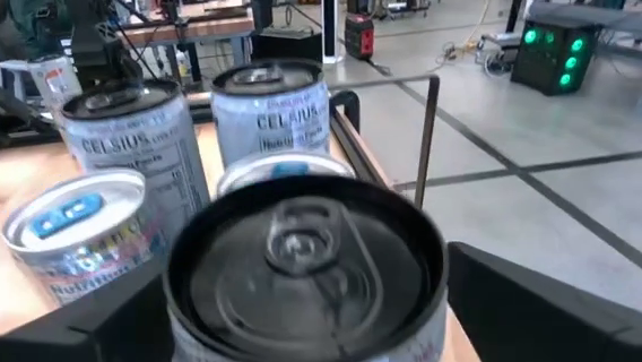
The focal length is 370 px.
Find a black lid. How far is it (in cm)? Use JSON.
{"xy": [120, 97], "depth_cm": 17.2}
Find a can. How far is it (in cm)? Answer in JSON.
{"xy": [271, 111], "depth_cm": 15.6}
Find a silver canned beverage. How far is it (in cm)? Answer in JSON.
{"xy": [263, 165], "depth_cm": 14.6}
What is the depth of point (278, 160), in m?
0.15
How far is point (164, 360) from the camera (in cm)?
9.0
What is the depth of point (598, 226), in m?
1.56
